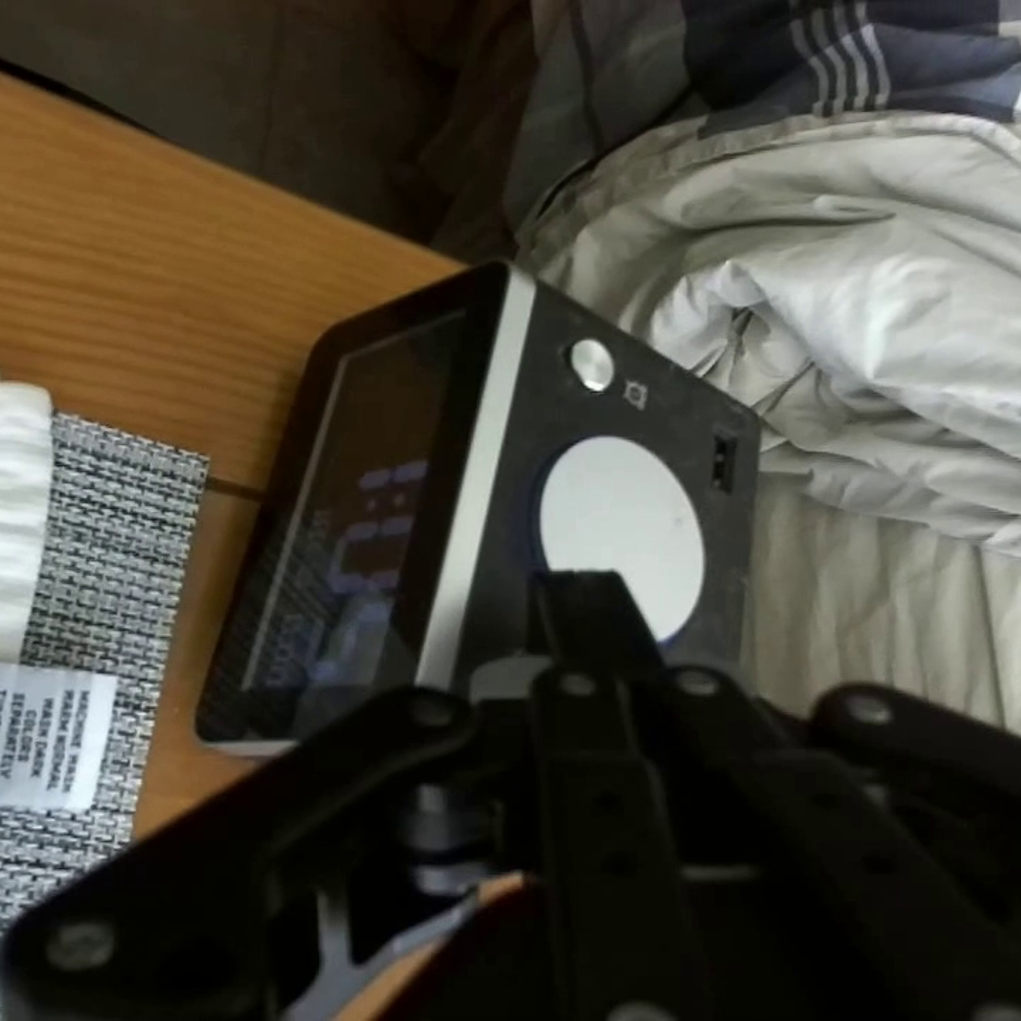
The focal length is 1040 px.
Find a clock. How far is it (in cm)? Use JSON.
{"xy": [508, 448], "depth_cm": 18.6}
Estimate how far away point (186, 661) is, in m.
0.216
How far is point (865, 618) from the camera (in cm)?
48.6
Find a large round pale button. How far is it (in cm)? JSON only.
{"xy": [616, 512], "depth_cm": 19.1}
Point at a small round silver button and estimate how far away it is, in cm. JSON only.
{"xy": [590, 359], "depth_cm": 19.9}
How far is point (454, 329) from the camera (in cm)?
20.2
